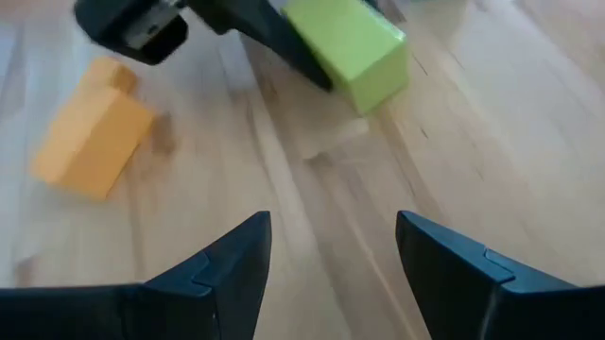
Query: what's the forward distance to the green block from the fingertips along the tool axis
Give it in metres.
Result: 0.042
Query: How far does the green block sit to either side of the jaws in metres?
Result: 0.010 right
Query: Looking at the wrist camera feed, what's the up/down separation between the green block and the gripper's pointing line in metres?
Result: 0.060 up
